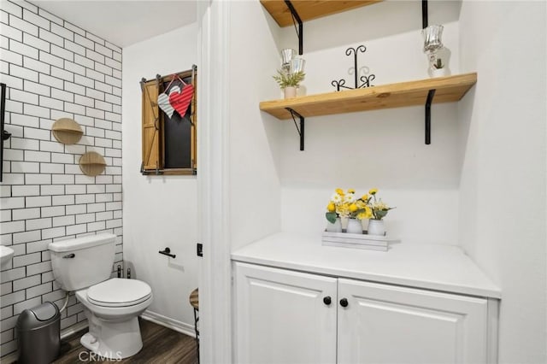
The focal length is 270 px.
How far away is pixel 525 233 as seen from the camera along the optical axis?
0.65 meters

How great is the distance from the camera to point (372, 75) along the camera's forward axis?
4.81 ft

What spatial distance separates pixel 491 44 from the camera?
2.88 ft

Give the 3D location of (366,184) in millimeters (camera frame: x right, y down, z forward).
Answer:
(502, 12, 1473)

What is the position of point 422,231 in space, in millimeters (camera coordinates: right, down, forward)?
(750, 247, 1366)

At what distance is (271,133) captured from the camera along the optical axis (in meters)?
1.56

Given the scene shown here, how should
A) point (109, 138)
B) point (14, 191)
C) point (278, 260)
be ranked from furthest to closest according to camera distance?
1. point (109, 138)
2. point (14, 191)
3. point (278, 260)

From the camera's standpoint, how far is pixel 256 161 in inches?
55.1

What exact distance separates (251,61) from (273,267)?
38.5 inches

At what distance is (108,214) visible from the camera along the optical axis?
7.98 feet

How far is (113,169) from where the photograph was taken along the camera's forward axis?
2.47 m

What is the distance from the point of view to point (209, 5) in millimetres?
1123

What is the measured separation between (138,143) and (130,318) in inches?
55.6

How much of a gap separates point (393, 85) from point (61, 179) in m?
2.37

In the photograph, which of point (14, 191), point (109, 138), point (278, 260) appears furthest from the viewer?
point (109, 138)

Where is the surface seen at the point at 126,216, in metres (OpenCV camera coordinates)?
(-1.37, 0.32, 2.53)

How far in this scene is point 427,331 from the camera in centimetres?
86

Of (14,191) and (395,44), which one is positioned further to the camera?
(14,191)

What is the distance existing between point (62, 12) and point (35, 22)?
0.20 meters

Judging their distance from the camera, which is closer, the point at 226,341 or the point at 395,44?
the point at 226,341

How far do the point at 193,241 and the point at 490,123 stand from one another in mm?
1940

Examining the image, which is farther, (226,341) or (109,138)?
(109,138)

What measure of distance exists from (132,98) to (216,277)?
204 centimetres
